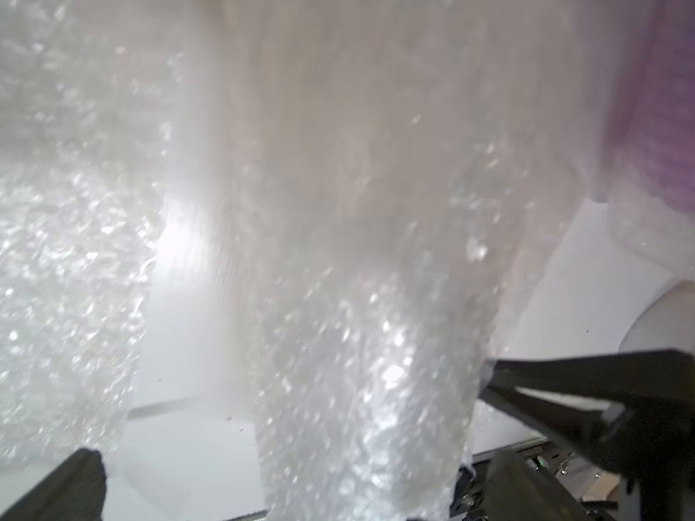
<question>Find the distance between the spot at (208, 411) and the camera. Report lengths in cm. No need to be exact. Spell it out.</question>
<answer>twenty-one centimetres</answer>
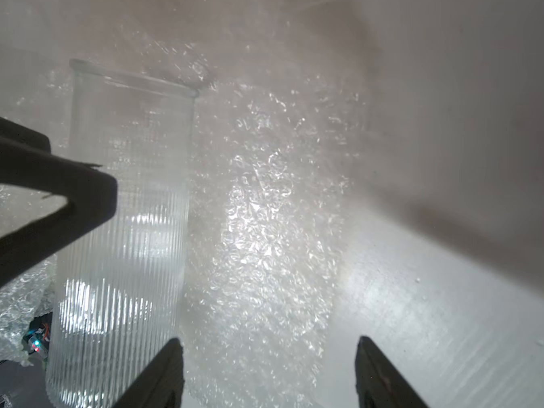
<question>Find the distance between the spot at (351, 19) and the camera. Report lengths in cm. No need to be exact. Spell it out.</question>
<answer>twelve centimetres</answer>
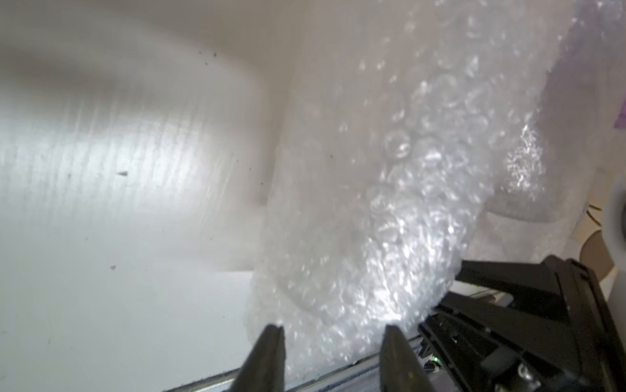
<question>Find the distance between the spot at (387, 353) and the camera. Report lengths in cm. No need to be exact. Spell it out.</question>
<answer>nine centimetres</answer>
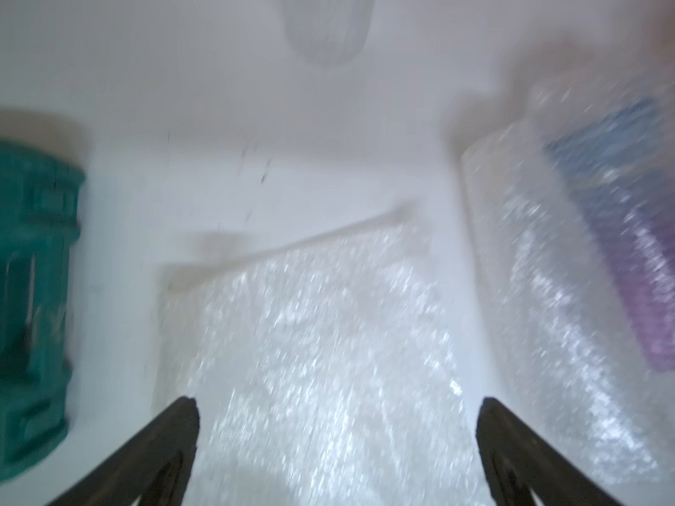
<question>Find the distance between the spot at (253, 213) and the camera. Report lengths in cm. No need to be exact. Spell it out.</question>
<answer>twenty-eight centimetres</answer>
